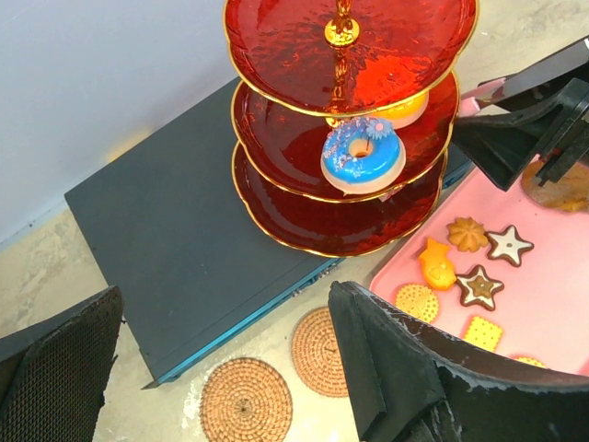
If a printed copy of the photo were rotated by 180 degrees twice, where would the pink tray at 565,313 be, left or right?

Right

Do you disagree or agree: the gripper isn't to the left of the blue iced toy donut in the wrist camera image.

Disagree

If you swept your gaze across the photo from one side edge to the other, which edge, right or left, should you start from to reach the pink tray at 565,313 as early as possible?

Right

